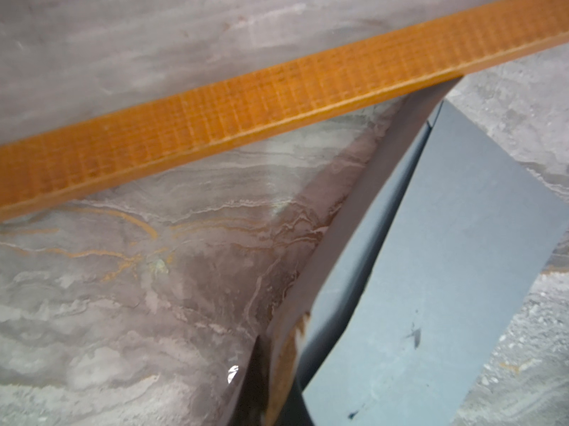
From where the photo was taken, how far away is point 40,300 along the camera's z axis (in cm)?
9.4

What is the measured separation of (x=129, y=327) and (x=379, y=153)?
134 mm

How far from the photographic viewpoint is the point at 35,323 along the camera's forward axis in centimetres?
9.4

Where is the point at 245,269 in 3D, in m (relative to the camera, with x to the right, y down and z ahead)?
(-0.018, 0.024, 0.108)

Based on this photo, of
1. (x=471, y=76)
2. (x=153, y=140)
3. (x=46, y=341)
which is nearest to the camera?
(x=153, y=140)

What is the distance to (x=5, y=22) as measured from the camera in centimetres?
7.8

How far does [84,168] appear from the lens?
7.1 cm

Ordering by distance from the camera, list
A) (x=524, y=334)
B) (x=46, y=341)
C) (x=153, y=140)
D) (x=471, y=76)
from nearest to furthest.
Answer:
1. (x=153, y=140)
2. (x=46, y=341)
3. (x=471, y=76)
4. (x=524, y=334)

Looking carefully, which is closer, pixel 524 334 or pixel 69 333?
pixel 69 333

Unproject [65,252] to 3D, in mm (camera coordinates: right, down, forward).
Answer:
(-91, 15, 94)

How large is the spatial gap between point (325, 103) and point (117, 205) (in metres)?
0.091

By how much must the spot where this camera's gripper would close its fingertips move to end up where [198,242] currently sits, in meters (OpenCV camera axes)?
(-0.032, -0.037, 0.007)

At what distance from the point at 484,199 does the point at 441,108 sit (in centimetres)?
4.8

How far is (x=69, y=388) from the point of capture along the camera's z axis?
99 mm

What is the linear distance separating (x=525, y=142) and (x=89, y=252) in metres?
0.211

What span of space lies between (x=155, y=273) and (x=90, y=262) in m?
0.027

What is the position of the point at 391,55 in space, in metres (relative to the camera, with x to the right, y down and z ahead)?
(0.037, -0.052, 0.086)

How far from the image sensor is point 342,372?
119 millimetres

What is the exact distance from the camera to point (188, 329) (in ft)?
0.348

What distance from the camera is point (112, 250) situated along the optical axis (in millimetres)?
97

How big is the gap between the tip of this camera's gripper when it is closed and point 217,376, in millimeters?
37

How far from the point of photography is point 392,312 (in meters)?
0.120

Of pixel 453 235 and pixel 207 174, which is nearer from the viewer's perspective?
pixel 207 174

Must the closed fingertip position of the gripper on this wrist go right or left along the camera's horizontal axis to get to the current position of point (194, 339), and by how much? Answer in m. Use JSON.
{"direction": "left", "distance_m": 0.035}

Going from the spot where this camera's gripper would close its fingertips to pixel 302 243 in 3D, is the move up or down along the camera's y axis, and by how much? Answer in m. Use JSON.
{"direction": "up", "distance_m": 0.036}

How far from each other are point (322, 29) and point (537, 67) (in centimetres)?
11.0

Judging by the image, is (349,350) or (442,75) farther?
(349,350)
